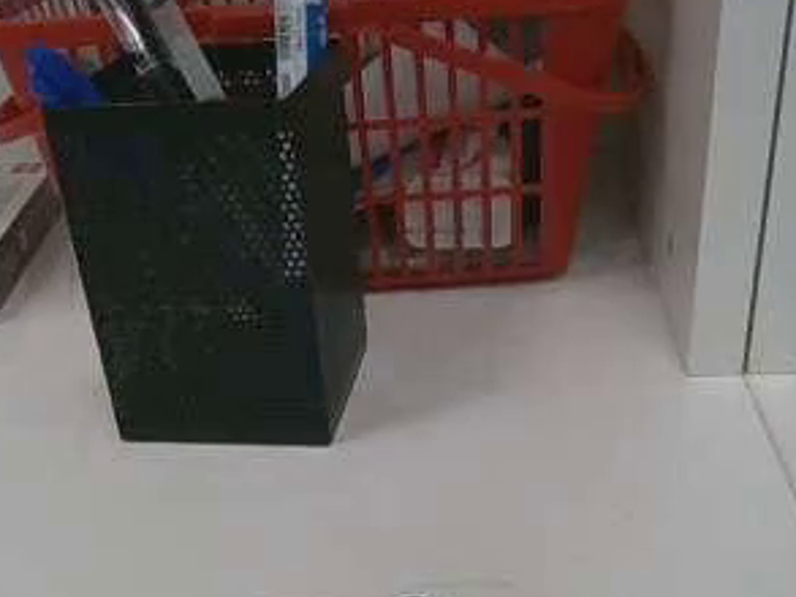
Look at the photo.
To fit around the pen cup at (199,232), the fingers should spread 0.092 meters.
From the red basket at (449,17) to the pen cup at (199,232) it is 0.121 meters.
